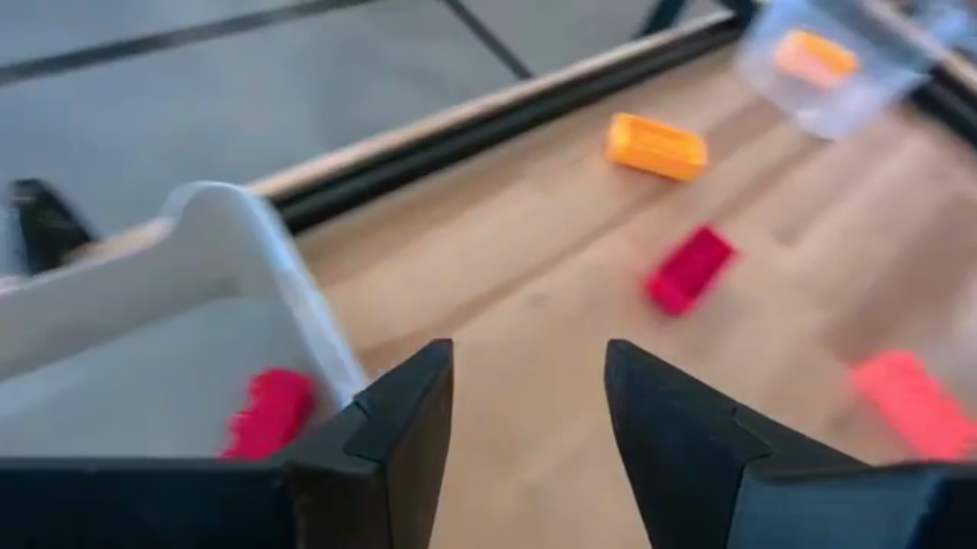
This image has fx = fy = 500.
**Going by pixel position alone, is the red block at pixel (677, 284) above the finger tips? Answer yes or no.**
Yes

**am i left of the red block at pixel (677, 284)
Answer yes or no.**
Yes

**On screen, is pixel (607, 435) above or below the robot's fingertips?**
Below

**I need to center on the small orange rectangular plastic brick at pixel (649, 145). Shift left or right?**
Right

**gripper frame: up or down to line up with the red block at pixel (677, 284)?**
Down

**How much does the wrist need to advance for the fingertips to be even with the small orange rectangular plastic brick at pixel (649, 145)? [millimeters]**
275 mm

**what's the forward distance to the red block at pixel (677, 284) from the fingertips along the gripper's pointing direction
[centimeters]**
18.6 cm

